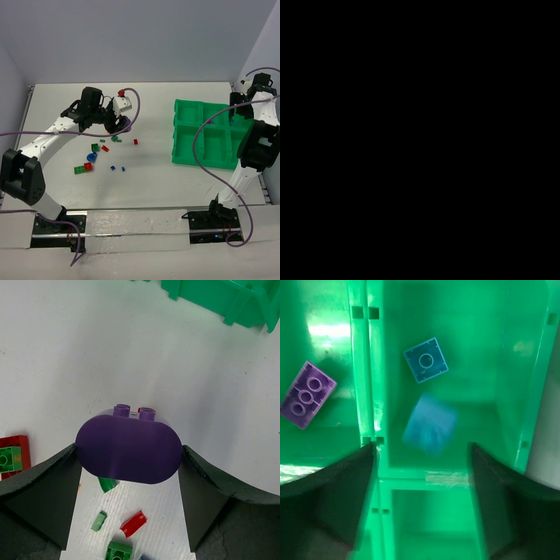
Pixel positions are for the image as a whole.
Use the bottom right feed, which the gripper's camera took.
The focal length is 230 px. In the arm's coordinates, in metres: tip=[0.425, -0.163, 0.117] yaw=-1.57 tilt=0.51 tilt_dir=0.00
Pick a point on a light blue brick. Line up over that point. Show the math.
Light blue brick: pixel (430, 424)
Spot straight below the gripper: (424, 419)
Gap right in the picture ≈ 0.005 m
Gap up in the picture ≈ -0.005 m
Picture right, in the arm's axes = (cos(yaw), sin(yaw)) = (cos(-1.57), sin(-1.57)) = (0.001, -1.000)
Picture up, in the arm's axes = (-sin(yaw), cos(yaw)) = (1.000, 0.001)
Move = gap right × picture right + gap up × picture up = 0.005 × (0.001, -1.000) + (-0.005) × (1.000, 0.001) = (-0.005, -0.005) m
New position = tip + move = (0.425, -0.163) + (-0.005, -0.005) = (0.420, -0.168) m
Distance to move = √((-0.005)² + (-0.005)²) = 0.007 m
Lined up to begin with (within 0.02 m)? 0.007 < 0.02, so yes
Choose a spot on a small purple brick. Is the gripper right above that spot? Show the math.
Small purple brick: pixel (307, 394)
Spot straight below the gripper: (424, 419)
Gap right in the picture ≈ -0.114 m
Gap up in the picture ≈ 0.014 m
Picture right, in the arm's axes = (cos(yaw), sin(yaw)) = (cos(-1.57), sin(-1.57)) = (0.001, -1.000)
Picture up, in the arm's axes = (-sin(yaw), cos(yaw)) = (1.000, 0.001)
Move = gap right × picture right + gap up × picture up = -0.114 × (0.001, -1.000) + 0.014 × (1.000, 0.001) = (0.014, 0.114) m
New position = tip + move = (0.425, -0.163) + (0.014, 0.114) = (0.439, -0.049) m
Distance to move = √(0.014² + 0.114²) = 0.115 m
Lined up (within 0.02 m)? 0.115 ≥ 0.02, so no
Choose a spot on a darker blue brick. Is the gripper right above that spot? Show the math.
Darker blue brick: pixel (425, 360)
Spot straight below the gripper: (424, 419)
Gap right in the picture ≈ 0.001 m
Gap up in the picture ≈ 0.046 m
Picture right, in the arm's axes = (cos(yaw), sin(yaw)) = (cos(-1.57), sin(-1.57)) = (0.001, -1.000)
Picture up, in the arm's axes = (-sin(yaw), cos(yaw)) = (1.000, 0.001)
Move = gap right × picture right + gap up × picture up = 0.001 × (0.001, -1.000) + 0.046 × (1.000, 0.001) = (0.046, -0.001) m
New position = tip + move = (0.425, -0.163) + (0.046, -0.001) = (0.471, -0.164) m
Distance to move = √(0.046² + (-0.001)²) = 0.046 m
Lined up (within 0.02 m)? 0.046 ≥ 0.02, so no
